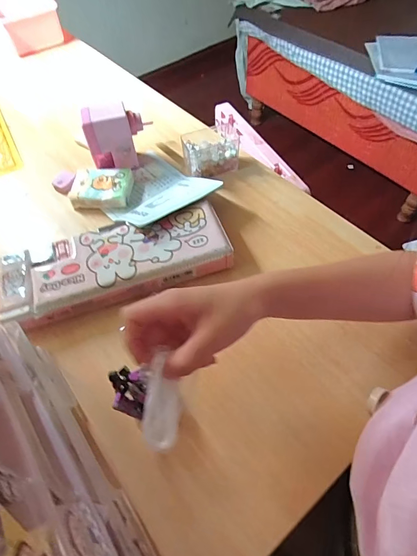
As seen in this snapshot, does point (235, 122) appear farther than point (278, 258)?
Yes

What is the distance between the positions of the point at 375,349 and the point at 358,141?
4.027 feet

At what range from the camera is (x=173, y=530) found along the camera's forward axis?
266 mm

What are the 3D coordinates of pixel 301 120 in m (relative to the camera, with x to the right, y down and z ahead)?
(0.411, -0.692, 1.546)

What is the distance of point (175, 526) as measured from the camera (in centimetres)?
26.7

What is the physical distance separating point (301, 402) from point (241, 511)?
0.100 metres

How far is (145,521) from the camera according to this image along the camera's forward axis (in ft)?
0.885

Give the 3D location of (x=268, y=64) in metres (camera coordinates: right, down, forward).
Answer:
(0.255, -0.908, 1.498)

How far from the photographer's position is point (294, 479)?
281 millimetres

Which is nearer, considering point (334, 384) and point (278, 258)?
point (334, 384)

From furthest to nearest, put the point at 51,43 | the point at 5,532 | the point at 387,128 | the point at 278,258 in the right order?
the point at 387,128, the point at 51,43, the point at 278,258, the point at 5,532

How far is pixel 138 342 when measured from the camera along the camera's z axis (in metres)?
0.236

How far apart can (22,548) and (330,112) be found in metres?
1.541

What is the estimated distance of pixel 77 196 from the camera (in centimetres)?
44.9

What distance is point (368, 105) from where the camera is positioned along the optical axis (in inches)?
47.20

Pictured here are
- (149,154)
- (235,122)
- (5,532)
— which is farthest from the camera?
(235,122)

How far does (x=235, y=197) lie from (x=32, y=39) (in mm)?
603

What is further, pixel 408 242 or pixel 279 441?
pixel 408 242

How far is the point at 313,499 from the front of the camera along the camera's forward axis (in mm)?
272

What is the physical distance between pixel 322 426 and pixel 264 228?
0.226 meters

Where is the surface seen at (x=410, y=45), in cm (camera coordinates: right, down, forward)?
(66.6, -76.7, 116.0)

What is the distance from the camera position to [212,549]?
0.848 feet

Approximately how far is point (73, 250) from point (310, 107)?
1.372 m
